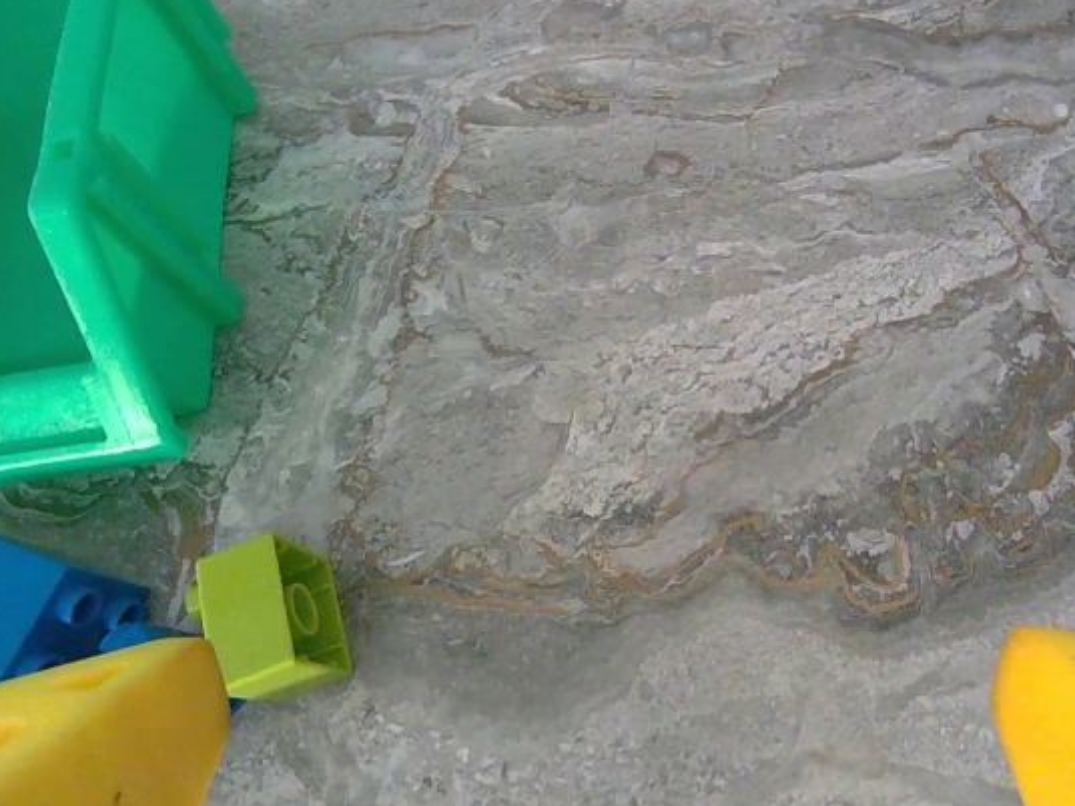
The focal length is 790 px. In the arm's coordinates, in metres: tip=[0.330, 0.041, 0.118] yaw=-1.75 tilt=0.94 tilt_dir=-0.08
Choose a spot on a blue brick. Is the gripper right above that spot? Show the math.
Blue brick: at (29, 604)
Where the gripper would land: (674, 729)
Offset right in the picture ≈ -0.147 m
Offset up in the picture ≈ 0.028 m
Picture right, in the arm's axes = (cos(yaw), sin(yaw)) = (cos(-1.75), sin(-1.75)) = (-0.178, -0.984)
Picture up, in the arm's axes = (-sin(yaw), cos(yaw)) = (0.984, -0.178)
Move = offset right × picture right + offset up × picture up = -0.147 × (-0.178, -0.984) + 0.028 × (0.984, -0.178) = (0.054, 0.140) m
New position = tip + move = (0.330, 0.041) + (0.054, 0.140) = (0.384, 0.181) m
Distance to move = √(0.054² + 0.140²) = 0.150 m
Lined up (within 0.02 m)? 0.150 ≥ 0.02, so no
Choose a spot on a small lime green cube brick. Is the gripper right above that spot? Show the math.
Small lime green cube brick: at (271, 618)
Where the gripper would land: (674, 729)
Offset right in the picture ≈ -0.085 m
Offset up in the picture ≈ 0.023 m
Picture right, in the arm's axes = (cos(yaw), sin(yaw)) = (cos(-1.75), sin(-1.75)) = (-0.178, -0.984)
Picture up, in the arm's axes = (-sin(yaw), cos(yaw)) = (0.984, -0.178)
Move = offset right × picture right + offset up × picture up = -0.085 × (-0.178, -0.984) + 0.023 × (0.984, -0.178) = (0.038, 0.080) m
New position = tip + move = (0.330, 0.041) + (0.038, 0.080) = (0.368, 0.121) m
Distance to move = √(0.038² + 0.080²) = 0.089 m
Lined up (within 0.02 m)? 0.089 ≥ 0.02, so no
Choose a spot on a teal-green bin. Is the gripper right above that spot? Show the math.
Teal-green bin: at (121, 235)
Where the gripper would land: (674, 729)
Offset right in the picture ≈ -0.123 m
Offset up in the picture ≈ 0.109 m
Picture right, in the arm's axes = (cos(yaw), sin(yaw)) = (cos(-1.75), sin(-1.75)) = (-0.178, -0.984)
Picture up, in the arm's axes = (-sin(yaw), cos(yaw)) = (0.984, -0.178)
Move = offset right × picture right + offset up × picture up = -0.123 × (-0.178, -0.984) + 0.109 × (0.984, -0.178) = (0.129, 0.102) m
New position = tip + move = (0.330, 0.041) + (0.129, 0.102) = (0.459, 0.143) m
Distance to move = √(0.129² + 0.102²) = 0.164 m
Lined up (within 0.02 m)? 0.164 ≥ 0.02, so no
